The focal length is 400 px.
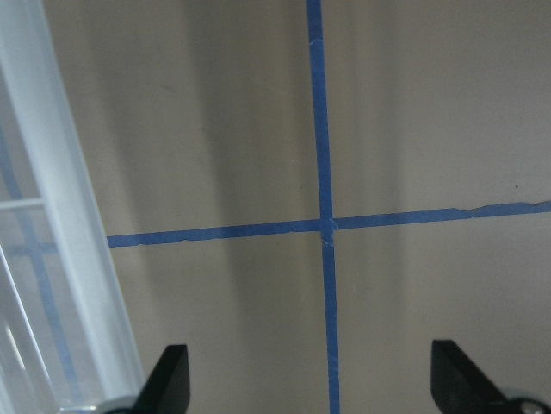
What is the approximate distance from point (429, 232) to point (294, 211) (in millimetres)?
111

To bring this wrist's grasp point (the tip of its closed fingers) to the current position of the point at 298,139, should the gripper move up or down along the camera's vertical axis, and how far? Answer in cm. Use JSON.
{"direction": "up", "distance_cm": 10.8}

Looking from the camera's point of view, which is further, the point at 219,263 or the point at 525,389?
the point at 525,389

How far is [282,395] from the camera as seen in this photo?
14.85 inches

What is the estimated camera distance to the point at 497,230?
1.070 ft

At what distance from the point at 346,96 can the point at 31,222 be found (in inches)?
10.41

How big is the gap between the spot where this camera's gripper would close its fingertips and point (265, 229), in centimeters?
16.9

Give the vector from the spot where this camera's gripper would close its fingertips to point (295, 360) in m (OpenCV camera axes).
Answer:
(0.005, 0.081, 0.204)

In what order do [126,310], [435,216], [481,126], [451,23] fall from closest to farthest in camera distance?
[451,23] → [481,126] → [435,216] → [126,310]

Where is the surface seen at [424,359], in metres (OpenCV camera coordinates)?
(0.135, 0.139, 0.366)

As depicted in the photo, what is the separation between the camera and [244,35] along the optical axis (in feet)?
0.910

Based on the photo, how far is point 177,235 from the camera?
1.064 ft

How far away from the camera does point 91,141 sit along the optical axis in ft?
0.982

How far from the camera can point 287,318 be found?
1.149 ft

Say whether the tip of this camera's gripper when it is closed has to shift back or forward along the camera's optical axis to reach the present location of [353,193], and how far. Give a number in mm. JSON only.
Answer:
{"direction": "forward", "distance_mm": 155}

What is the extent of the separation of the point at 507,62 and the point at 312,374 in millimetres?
302

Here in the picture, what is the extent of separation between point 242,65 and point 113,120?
10.3cm

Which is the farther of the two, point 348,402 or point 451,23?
point 348,402

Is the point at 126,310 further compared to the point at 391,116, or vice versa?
the point at 126,310

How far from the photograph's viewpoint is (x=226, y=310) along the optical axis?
0.347 m

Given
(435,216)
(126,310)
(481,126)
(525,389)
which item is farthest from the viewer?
(525,389)

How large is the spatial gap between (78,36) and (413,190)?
269mm

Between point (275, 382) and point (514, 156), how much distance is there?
0.919ft

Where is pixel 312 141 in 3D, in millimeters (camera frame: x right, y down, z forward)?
(26, -50, 301)

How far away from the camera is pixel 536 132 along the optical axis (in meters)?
0.301

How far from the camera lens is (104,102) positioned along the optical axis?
29.0cm

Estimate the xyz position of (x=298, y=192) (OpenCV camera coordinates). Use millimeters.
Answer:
(16, -11, 314)
